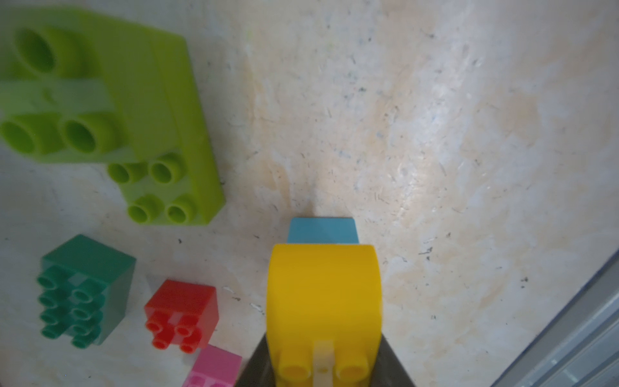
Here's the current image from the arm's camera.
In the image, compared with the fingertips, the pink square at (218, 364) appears lower.
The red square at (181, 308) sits 3.1 inches from the gripper's fingertips.
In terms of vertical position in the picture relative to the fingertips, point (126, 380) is further down.
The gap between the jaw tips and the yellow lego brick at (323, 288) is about 1.7 inches.
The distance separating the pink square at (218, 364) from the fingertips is 4.4 inches.
